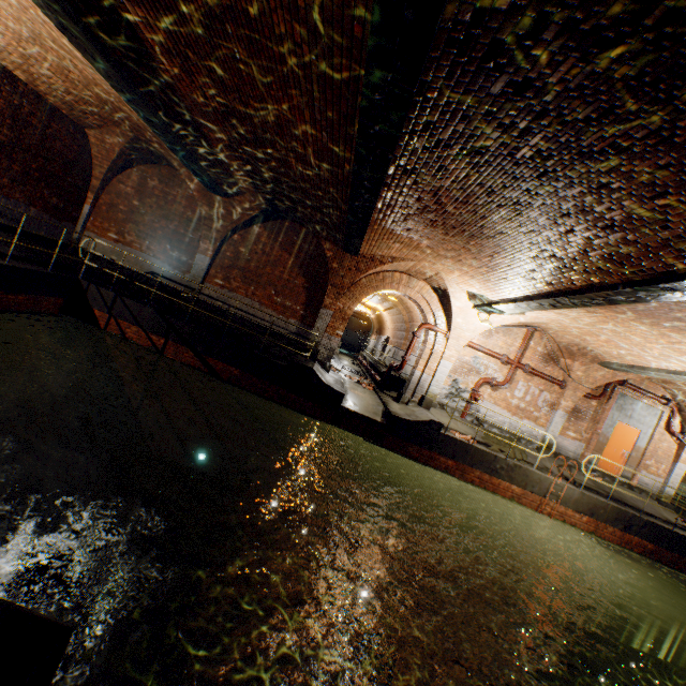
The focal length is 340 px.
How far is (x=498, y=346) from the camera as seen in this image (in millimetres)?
13430

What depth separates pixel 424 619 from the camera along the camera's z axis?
9.96 meters

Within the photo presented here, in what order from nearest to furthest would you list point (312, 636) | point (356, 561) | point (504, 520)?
1. point (312, 636)
2. point (356, 561)
3. point (504, 520)

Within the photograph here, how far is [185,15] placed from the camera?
454 cm

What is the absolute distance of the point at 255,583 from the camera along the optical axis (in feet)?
29.1

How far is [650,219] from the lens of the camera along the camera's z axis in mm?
4449

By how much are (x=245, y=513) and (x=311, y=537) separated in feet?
7.14

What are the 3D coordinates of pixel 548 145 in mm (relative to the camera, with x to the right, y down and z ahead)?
(2445, -2356, 4086)

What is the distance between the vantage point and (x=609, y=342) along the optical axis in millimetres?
10641

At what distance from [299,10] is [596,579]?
16.7 metres

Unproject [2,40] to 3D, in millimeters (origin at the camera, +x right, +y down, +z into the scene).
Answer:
(-7523, -6694, 7582)

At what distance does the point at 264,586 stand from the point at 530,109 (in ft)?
36.0

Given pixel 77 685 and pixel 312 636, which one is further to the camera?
pixel 312 636

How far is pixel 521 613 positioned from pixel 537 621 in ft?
1.90

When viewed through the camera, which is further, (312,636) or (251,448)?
(251,448)

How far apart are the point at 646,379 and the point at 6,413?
72.6ft

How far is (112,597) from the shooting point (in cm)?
726

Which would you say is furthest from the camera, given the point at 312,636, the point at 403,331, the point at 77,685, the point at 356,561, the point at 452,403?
the point at 403,331

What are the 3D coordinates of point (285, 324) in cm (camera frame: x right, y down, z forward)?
(-220, -72, 1316)

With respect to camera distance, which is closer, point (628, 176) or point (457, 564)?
point (628, 176)

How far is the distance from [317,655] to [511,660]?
6097mm

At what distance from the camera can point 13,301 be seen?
29.1 ft

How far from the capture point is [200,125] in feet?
24.5
